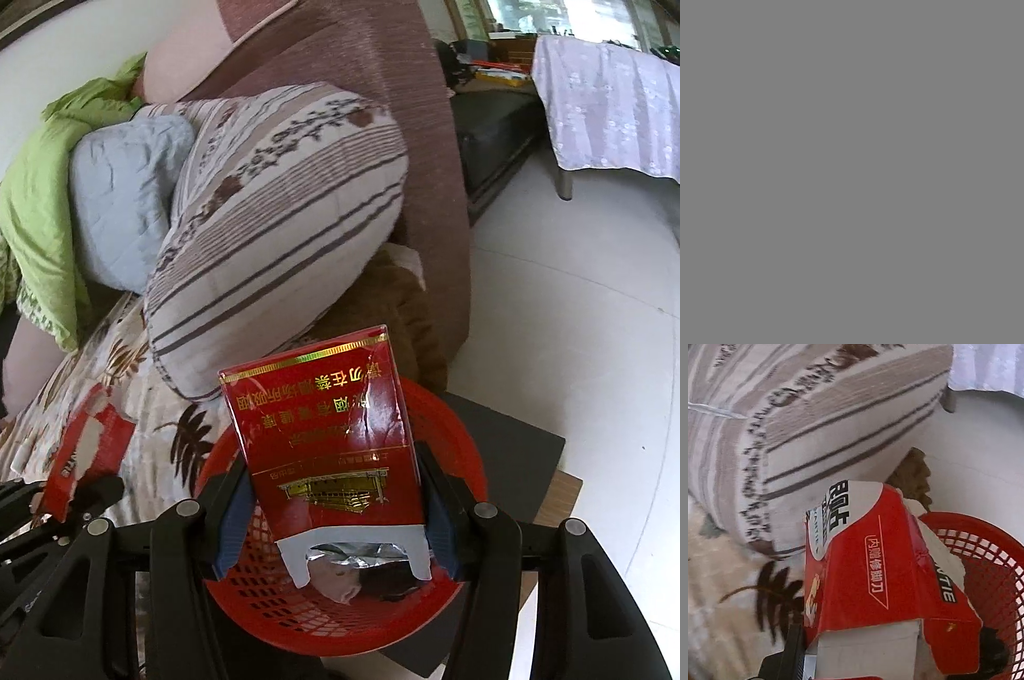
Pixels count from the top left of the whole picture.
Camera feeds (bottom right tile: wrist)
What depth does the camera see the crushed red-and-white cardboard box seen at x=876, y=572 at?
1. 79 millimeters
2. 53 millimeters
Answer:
1
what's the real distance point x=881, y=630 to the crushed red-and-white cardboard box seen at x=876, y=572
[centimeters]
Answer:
1.8 centimeters.
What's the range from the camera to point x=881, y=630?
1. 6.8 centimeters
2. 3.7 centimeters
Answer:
1
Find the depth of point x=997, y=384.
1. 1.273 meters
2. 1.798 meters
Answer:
1
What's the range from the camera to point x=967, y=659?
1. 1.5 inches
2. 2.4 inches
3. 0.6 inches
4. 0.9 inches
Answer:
2
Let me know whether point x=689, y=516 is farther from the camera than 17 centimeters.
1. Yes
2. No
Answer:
1
